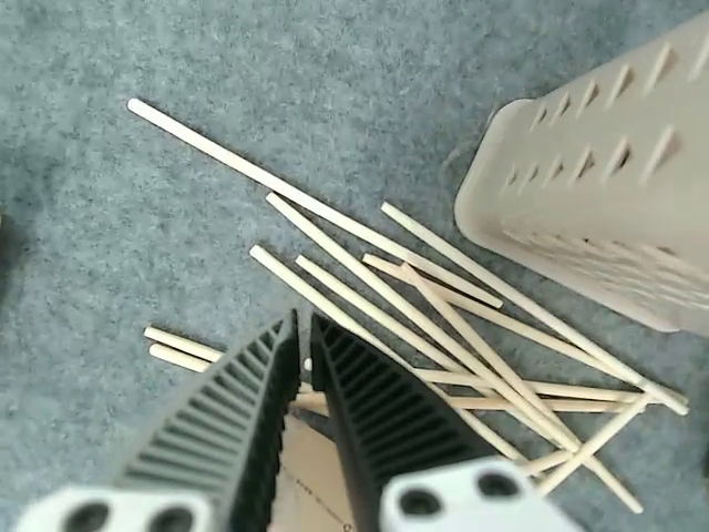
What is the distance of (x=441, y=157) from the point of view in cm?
22.3

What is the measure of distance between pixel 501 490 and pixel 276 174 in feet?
0.54

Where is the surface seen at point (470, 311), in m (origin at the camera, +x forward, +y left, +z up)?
(0.227, -0.056, -0.023)

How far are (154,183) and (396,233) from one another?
103 millimetres

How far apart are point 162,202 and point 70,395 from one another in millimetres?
96

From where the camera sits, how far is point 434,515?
2.83 inches

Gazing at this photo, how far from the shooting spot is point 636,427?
0.24 metres

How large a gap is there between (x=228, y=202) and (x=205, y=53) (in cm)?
6.2

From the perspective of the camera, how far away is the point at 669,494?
25.7 cm

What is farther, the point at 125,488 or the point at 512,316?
the point at 512,316

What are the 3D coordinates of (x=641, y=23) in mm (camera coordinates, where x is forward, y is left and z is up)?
(225, -132, 106)

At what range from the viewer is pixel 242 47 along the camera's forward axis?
0.21 meters

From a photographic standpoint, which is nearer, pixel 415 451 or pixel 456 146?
pixel 415 451

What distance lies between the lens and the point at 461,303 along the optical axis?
0.736 feet

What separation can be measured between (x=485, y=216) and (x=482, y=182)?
0.02 m

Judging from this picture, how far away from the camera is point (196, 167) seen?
0.680 ft

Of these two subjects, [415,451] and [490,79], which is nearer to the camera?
[415,451]

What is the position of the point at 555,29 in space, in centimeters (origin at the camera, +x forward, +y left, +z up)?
(22.6, -9.4, 10.4)

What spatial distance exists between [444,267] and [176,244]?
0.12 m

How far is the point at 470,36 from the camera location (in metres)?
0.22

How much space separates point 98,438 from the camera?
0.23 metres
